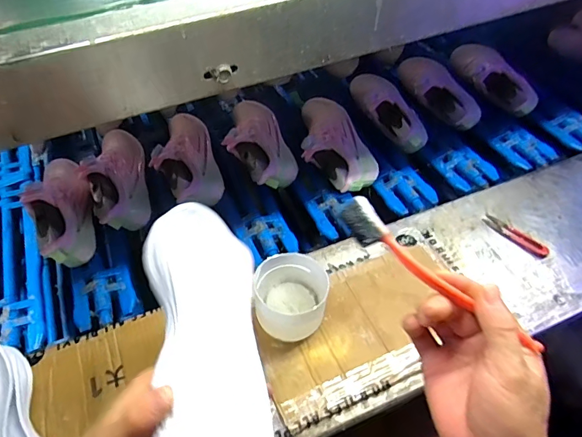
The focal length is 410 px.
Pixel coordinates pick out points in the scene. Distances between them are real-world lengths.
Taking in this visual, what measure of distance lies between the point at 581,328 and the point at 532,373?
647mm

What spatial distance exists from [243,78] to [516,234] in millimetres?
513

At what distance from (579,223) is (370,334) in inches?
16.16

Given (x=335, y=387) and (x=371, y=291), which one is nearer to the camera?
(x=335, y=387)

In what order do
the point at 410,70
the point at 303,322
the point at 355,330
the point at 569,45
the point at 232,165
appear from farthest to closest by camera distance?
the point at 569,45
the point at 410,70
the point at 232,165
the point at 355,330
the point at 303,322

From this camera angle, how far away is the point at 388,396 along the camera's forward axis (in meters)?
0.52

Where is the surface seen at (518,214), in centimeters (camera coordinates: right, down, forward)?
(37.1, -0.7, 69.6)

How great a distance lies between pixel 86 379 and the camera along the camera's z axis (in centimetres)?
50.8

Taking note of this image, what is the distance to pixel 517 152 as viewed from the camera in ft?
2.73

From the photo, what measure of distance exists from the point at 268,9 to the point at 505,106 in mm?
701

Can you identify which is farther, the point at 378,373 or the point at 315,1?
the point at 378,373

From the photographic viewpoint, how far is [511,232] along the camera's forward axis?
673 millimetres

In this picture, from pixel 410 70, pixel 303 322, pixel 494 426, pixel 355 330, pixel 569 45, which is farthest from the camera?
pixel 569 45

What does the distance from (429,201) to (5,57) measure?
66.3cm

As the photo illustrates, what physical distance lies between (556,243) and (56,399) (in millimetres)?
752

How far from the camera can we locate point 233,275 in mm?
356

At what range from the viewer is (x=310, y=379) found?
519 millimetres

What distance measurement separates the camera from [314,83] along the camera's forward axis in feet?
3.27

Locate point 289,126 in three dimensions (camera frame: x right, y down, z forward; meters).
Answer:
(-0.006, -0.214, 0.949)

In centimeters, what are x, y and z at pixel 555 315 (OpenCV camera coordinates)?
(36.2, 13.4, 58.6)

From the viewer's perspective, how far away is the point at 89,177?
66.8 cm

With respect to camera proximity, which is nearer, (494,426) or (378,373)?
(494,426)

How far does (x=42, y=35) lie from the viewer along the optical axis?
0.31 meters
